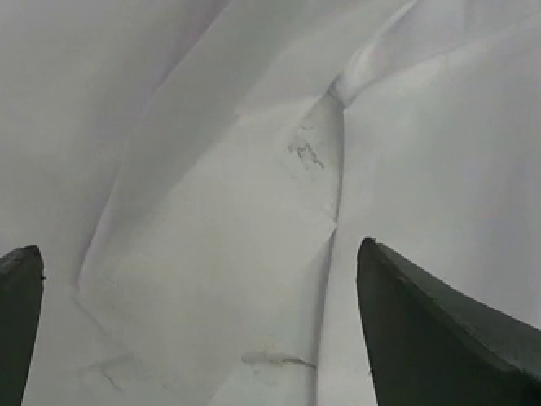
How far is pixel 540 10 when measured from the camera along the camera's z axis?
271 millimetres

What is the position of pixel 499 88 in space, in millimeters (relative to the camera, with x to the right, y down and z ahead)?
(91, -46, 265)

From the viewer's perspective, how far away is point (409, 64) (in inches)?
10.46

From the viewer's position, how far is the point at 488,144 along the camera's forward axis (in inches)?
10.29

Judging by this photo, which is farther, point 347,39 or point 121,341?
point 347,39

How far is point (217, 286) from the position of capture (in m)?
0.248

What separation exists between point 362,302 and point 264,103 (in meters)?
0.129

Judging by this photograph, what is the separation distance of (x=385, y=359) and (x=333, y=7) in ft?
0.572

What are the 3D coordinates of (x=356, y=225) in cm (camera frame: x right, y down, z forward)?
(3.3, 0.9, 25.4)

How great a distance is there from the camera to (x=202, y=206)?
0.830 feet

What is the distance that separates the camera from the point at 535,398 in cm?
7.2

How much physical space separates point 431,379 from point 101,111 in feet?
0.624

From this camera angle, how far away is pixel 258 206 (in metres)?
0.254

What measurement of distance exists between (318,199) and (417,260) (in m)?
0.044

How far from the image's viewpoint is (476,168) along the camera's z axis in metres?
0.260

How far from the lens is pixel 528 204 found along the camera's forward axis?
0.846ft

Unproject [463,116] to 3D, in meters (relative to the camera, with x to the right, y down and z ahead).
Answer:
(0.076, -0.035, 0.263)

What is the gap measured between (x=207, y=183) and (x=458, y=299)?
158mm
